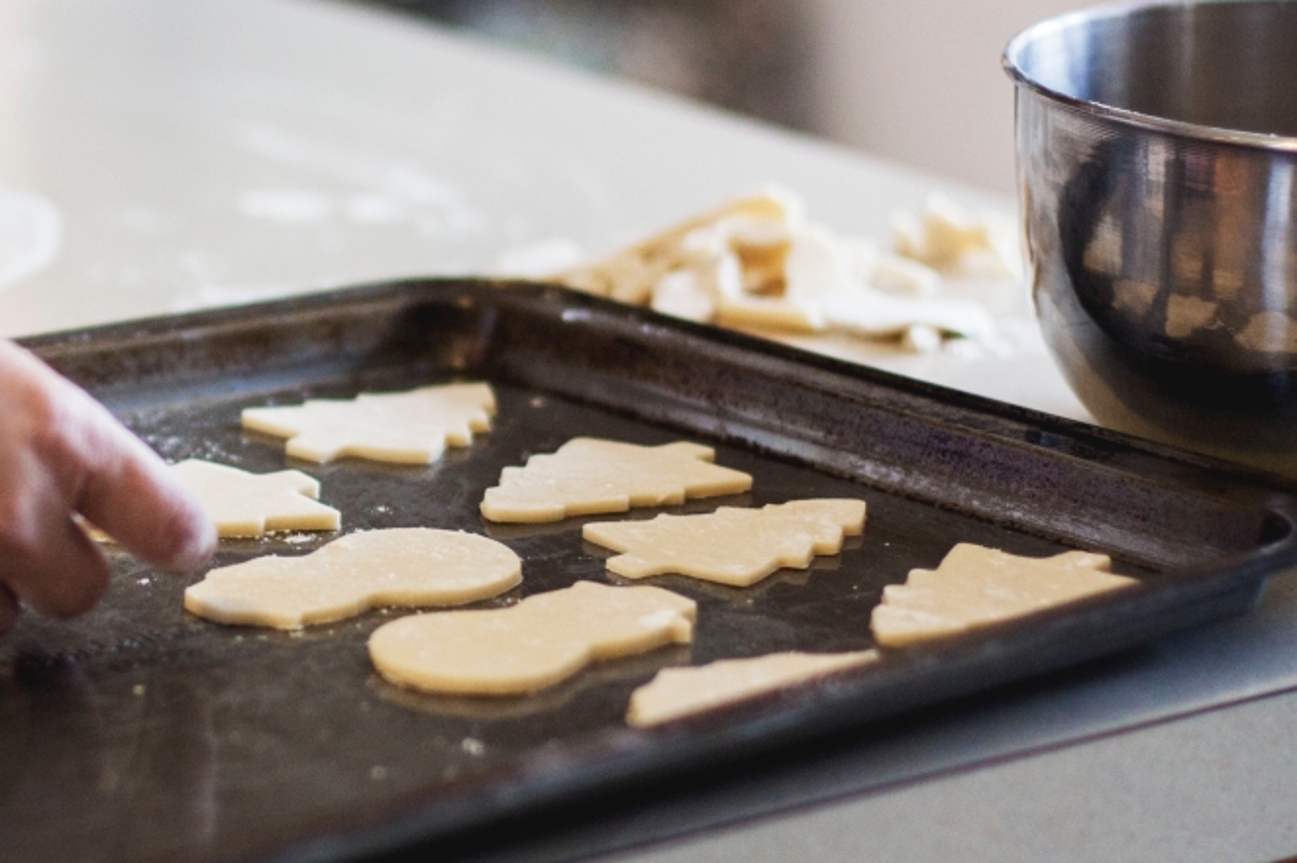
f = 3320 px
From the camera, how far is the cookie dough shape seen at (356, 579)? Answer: Approximately 0.824 meters.
